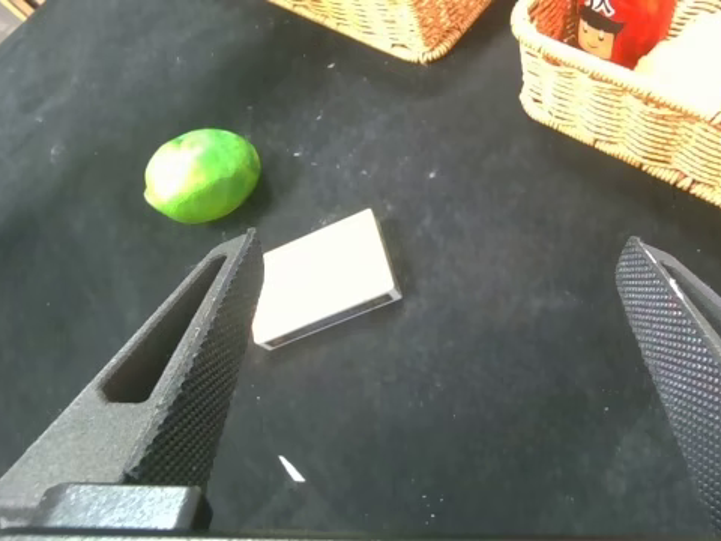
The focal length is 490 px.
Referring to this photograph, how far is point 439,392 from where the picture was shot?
274 millimetres

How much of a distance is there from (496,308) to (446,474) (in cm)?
9.6

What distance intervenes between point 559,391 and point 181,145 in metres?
0.297

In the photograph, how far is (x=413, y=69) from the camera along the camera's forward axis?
389 millimetres

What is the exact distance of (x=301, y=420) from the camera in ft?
0.980

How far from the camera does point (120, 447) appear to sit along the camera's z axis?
0.076 m

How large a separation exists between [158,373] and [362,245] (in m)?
0.227

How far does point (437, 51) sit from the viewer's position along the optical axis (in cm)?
37.8

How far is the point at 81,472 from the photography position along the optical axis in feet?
0.239

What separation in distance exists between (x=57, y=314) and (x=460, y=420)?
1.110 feet

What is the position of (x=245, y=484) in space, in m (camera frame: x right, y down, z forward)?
(-0.067, 0.127, 0.294)

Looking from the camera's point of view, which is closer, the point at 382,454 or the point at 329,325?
the point at 382,454

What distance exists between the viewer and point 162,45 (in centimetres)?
53.4

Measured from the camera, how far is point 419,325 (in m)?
0.296

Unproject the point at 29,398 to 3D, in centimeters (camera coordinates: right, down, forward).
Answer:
(-24.9, 9.7, 38.8)

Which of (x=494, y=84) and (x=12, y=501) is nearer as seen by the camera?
(x=12, y=501)

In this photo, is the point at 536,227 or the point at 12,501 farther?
the point at 536,227
